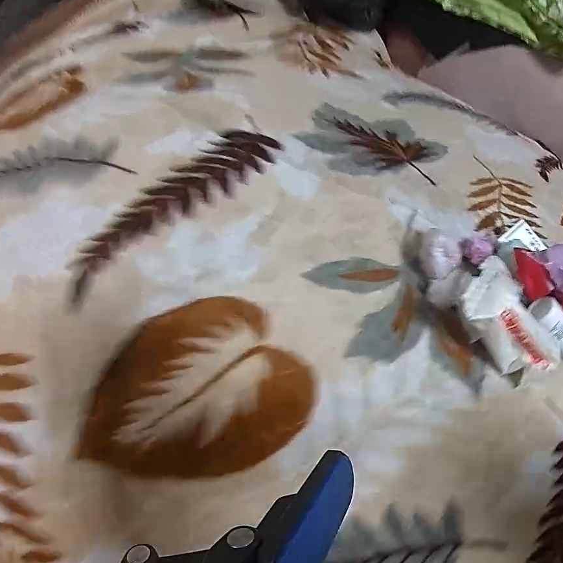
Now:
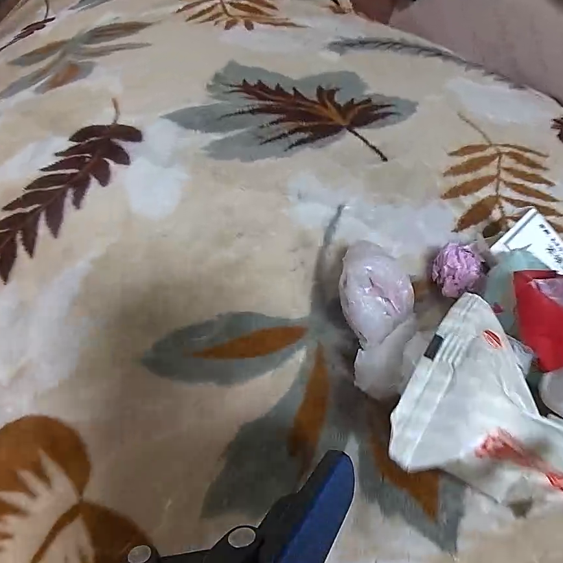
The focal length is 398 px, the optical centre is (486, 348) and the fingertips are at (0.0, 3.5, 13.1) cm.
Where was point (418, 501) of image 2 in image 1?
[460, 365]
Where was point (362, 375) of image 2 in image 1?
[433, 295]
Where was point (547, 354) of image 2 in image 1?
[530, 287]
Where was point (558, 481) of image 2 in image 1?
[538, 361]
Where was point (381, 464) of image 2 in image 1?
[442, 343]
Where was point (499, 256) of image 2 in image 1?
[502, 244]
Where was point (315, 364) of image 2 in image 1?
[406, 289]
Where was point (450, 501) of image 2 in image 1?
[477, 369]
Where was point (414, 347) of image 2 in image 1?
[465, 278]
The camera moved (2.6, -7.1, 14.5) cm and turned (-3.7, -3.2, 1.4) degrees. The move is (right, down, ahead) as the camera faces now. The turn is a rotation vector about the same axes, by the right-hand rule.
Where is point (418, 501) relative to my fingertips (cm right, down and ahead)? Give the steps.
Match in image 1: (460, 365)
Lens distortion: small
With the camera's turn undone = (460, 365) rotated by (3.7, 3.2, -1.4) degrees = (482, 340)
Parallax in y = 340 − 501 = -161 px
Pixels from centre = 340 − 348 = -8 px
Depth = (focal length × move down − pixels from centre × move ahead) / parallax = (398 × (-7.1) − (-8) × 14.5) / (-161) = (-2825.8 − (-116)) / (-161) = -2709.8 / (-161) = 16.8 cm
Right of the camera ≈ -3.1 cm
Down from the camera ≈ 6.9 cm
From the fingertips = (right, down, depth) − fingertips = (-3.1, 6.9, 16.8) − (0.0, 3.5, 13.1) = (-3.1, 3.4, 3.7) cm
If I closed now, would that point be between the fingertips? no
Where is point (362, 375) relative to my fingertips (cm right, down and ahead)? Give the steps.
Match in image 1: (433, 295)
Lens distortion: small
With the camera's turn undone = (433, 295) rotated by (3.7, 3.2, -1.4) degrees = (453, 270)
Parallax in y = 270 − 375 = -105 px
Pixels from centre = 270 − 348 = -78 px
Depth = (focal length × move down − pixels from centre × move ahead) / parallax = (398 × (-7.1) − (-78) × 14.5) / (-105) = (-2825.8 − (-1131)) / (-105) = -1694.8 / (-105) = 16.1 cm
Right of the camera ≈ -5.3 cm
Down from the camera ≈ 1.1 cm
From the fingertips = (right, down, depth) − fingertips = (-5.3, 1.1, 16.1) − (0.0, 3.5, 13.1) = (-5.3, -2.4, 3.0) cm
If I closed now, would that point be between the fingertips? no
